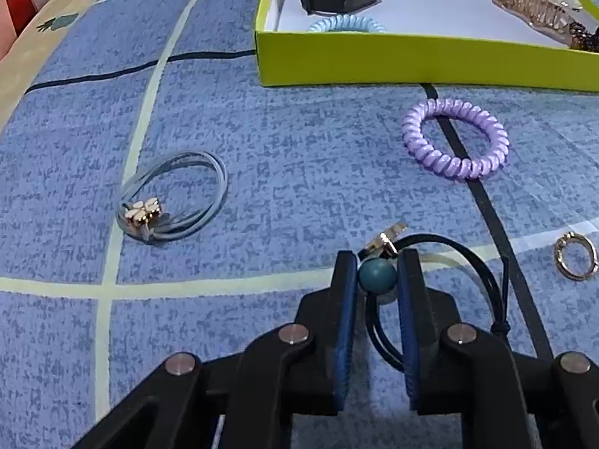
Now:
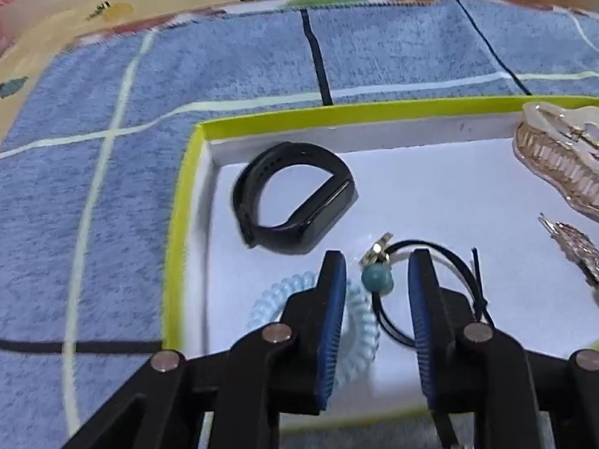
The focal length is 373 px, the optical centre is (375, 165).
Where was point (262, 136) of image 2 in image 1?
out of view
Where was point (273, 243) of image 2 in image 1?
[326, 9]
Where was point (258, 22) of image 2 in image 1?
out of view
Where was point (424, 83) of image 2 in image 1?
out of view
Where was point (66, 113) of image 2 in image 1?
out of view
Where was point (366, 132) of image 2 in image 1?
out of view
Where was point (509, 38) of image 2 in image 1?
out of view
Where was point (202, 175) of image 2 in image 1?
out of view
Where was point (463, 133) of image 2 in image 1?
out of view
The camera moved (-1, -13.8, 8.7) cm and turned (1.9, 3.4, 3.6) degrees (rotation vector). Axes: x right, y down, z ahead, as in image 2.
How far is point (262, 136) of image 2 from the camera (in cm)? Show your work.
In image 1: out of view, so can't triangulate
Estimated depth ≈ 19.7 cm
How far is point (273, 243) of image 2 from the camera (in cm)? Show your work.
In image 1: (326, 9)
Lens distortion: too large to triangulate
Estimated depth ≈ 16.5 cm
